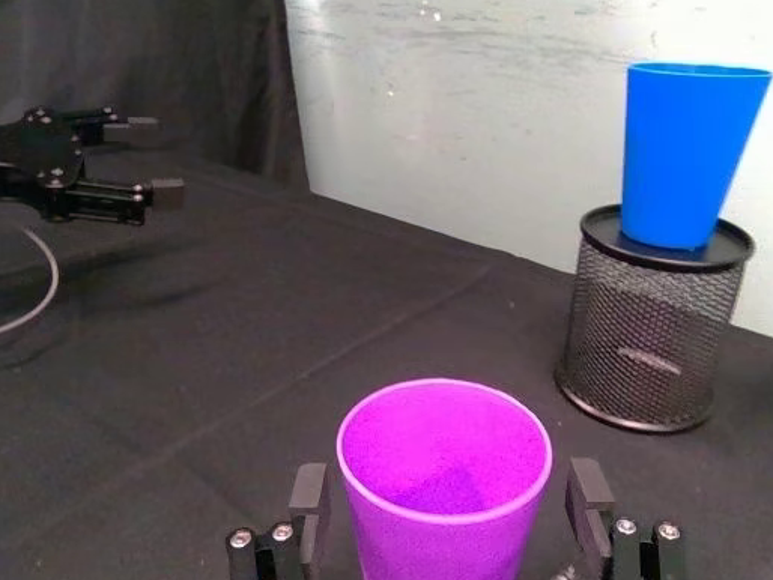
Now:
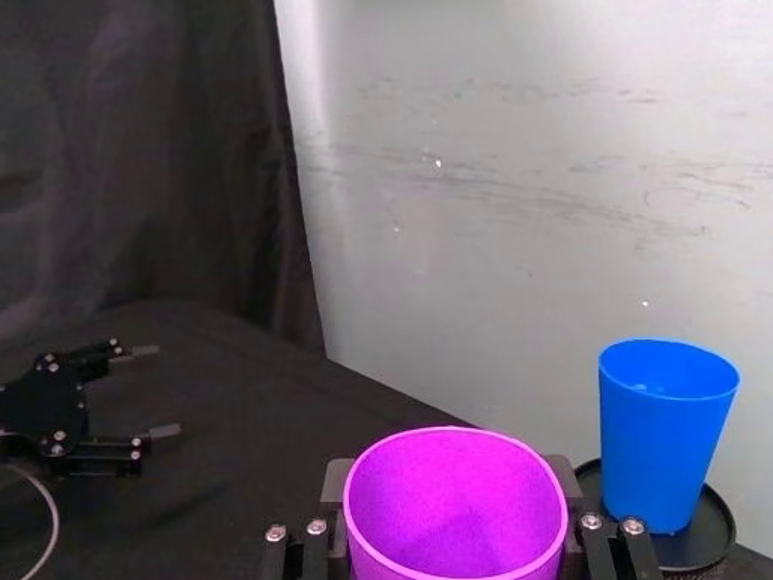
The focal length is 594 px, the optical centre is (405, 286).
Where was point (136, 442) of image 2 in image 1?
[137, 188]
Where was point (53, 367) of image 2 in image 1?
[45, 119]
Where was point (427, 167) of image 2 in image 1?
[425, 21]
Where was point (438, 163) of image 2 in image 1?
[437, 15]
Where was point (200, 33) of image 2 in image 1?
out of view
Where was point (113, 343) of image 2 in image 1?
[108, 111]
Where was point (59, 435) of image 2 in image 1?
[56, 171]
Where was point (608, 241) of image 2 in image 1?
[611, 88]
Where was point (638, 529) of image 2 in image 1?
on the gripper
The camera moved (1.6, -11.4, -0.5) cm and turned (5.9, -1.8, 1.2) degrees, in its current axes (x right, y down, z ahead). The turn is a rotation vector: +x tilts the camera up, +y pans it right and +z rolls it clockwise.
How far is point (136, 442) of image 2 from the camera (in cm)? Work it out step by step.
Match in image 1: (137, 188)
Lens distortion: small
Corrected for the turn = (137, 188) rotated by (-5.9, 1.8, -1.2) degrees = (161, 256)
Parallax in y = 256 - 442 = -186 px
Pixels from centre = 256 - 286 = -30 px
Depth = (focal length × move down - pixels from centre × move ahead) / parallax = (594 × (-11.4) - (-30) × (-0.5)) / (-186) = (-6771.6 - 15) / (-186) = -6786.6 / (-186) = 36.5 cm
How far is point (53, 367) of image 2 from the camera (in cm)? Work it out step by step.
Match in image 1: (45, 119)
Lens distortion: small
Corrected for the turn = (45, 119) rotated by (-5.9, 1.8, -1.2) degrees = (75, 193)
Parallax in y = 193 - 367 = -174 px
Pixels from centre = 193 - 286 = -93 px
Depth = (focal length × move down - pixels from centre × move ahead) / parallax = (594 × (-11.4) - (-93) × (-0.5)) / (-174) = (-6771.6 - 46.5) / (-174) = -6818.1 / (-174) = 39.2 cm
